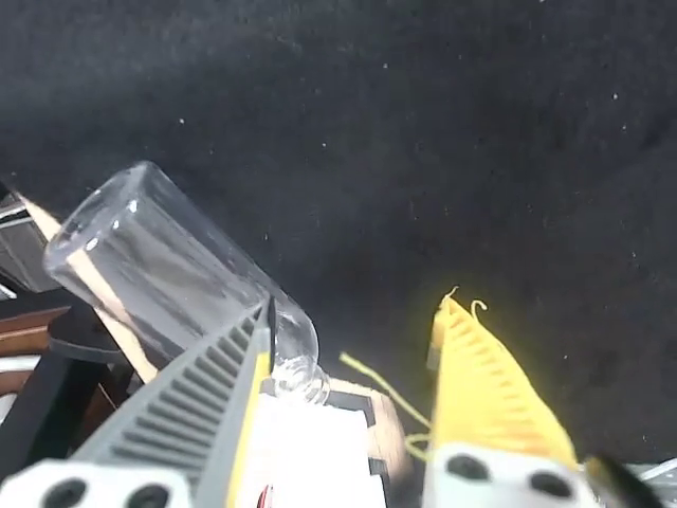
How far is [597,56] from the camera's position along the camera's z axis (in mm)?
142

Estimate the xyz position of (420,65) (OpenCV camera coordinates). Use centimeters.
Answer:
(2.8, -5.4, 14.3)

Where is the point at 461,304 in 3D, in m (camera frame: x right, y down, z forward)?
(0.054, 0.023, 0.193)

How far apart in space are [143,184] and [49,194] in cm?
4.4

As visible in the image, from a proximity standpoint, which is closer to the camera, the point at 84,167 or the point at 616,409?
the point at 84,167

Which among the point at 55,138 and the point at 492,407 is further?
the point at 55,138

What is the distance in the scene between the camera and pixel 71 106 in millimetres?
148

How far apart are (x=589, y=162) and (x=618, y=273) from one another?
0.052 metres

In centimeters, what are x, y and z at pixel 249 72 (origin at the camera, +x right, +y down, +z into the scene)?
(-2.3, -5.2, 14.3)

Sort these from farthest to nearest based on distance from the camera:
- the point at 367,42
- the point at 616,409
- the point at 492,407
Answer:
the point at 616,409
the point at 367,42
the point at 492,407

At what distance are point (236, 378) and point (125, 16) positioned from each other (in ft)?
0.343

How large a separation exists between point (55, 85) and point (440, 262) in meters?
0.141

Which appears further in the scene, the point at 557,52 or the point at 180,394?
the point at 557,52

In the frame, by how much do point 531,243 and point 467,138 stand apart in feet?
0.166

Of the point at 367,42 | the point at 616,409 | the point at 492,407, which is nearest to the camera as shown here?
the point at 492,407

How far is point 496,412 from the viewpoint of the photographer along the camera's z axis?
90 millimetres

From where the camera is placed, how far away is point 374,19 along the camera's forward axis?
0.136m

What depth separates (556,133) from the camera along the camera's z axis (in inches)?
6.11

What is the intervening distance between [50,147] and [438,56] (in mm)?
124

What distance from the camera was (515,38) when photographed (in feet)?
0.456

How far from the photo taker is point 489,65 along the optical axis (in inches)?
5.63

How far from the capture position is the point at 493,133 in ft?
0.509

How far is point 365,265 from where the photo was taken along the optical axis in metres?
0.182
